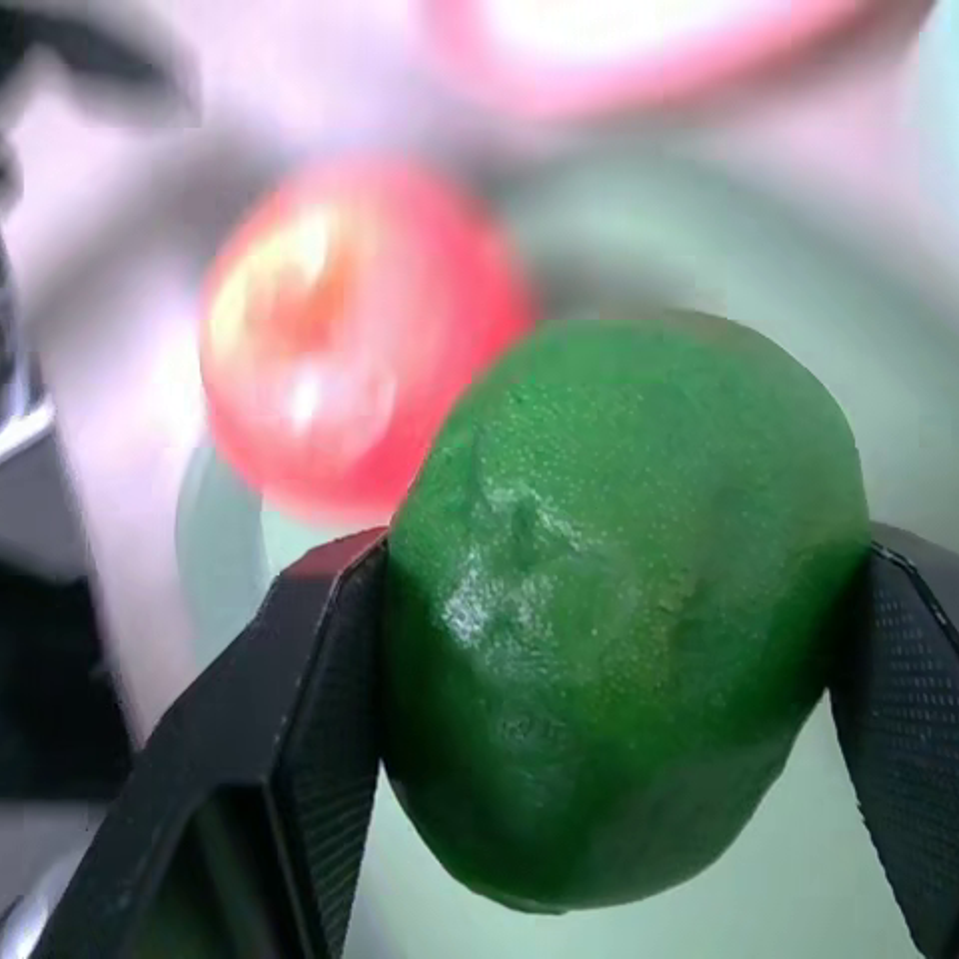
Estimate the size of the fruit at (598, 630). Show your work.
Real span ≈ 6.4 cm
Opposite edges: (511, 906), (699, 316)
Span in pixels = sqrt((699 - 511)^2 + (906 - 316)^2) = 619 px
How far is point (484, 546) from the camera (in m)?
0.08
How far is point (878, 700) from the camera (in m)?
0.08
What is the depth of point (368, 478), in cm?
15.9
